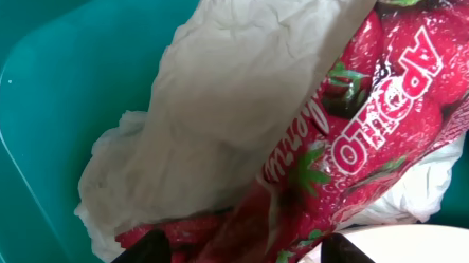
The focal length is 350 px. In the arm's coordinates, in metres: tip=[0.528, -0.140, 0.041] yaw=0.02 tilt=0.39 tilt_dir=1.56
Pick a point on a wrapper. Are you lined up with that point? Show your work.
Wrapper: pixel (385, 102)
Going straight down, the gripper lands at: (244, 247)
Gap right in the picture ≈ 0.030 m
Gap up in the picture ≈ 0.040 m
Picture right, in the arm's axes = (cos(yaw), sin(yaw)) = (cos(0.02), sin(0.02)) = (1.000, 0.020)
Picture up, in the arm's axes = (-sin(yaw), cos(yaw)) = (-0.020, 1.000)
Move = gap right × picture right + gap up × picture up = 0.030 × (1.000, 0.020) + 0.040 × (-0.020, 1.000) = (0.029, 0.041) m
New position = tip + move = (0.528, -0.140) + (0.029, 0.041) = (0.557, -0.099) m
Length of the move = √(0.029² + 0.041²) = 0.050 m
Lined up (within 0.02 m)? 0.050 ≥ 0.02, so no
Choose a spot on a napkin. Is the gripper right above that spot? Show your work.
Napkin: pixel (224, 82)
Going straight down, the gripper lands at: (244, 247)
Gap right in the picture ≈ -0.006 m
Gap up in the picture ≈ 0.045 m
Picture right, in the arm's axes = (cos(yaw), sin(yaw)) = (cos(0.02), sin(0.02)) = (1.000, 0.020)
Picture up, in the arm's axes = (-sin(yaw), cos(yaw)) = (-0.020, 1.000)
Move = gap right × picture right + gap up × picture up = -0.006 × (1.000, 0.020) + 0.045 × (-0.020, 1.000) = (-0.007, 0.045) m
New position = tip + move = (0.528, -0.140) + (-0.007, 0.045) = (0.521, -0.095) m
Length of the move = √((-0.007)² + 0.045²) = 0.046 m
Lined up (within 0.02 m)? 0.046 ≥ 0.02, so no
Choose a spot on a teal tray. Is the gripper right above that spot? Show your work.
Teal tray: pixel (24, 82)
Going straight down, the gripper lands at: (244, 247)
Gap right in the picture ≈ -0.084 m
Gap up in the picture ≈ 0.047 m
Picture right, in the arm's axes = (cos(yaw), sin(yaw)) = (cos(0.02), sin(0.02)) = (1.000, 0.020)
Picture up, in the arm's axes = (-sin(yaw), cos(yaw)) = (-0.020, 1.000)
Move = gap right × picture right + gap up × picture up = -0.084 × (1.000, 0.020) + 0.047 × (-0.020, 1.000) = (-0.085, 0.045) m
New position = tip + move = (0.528, -0.140) + (-0.085, 0.045) = (0.443, -0.095) m
Length of the move = √((-0.085)² + 0.045²) = 0.096 m
Lined up (within 0.02 m)? 0.096 ≥ 0.02, so no
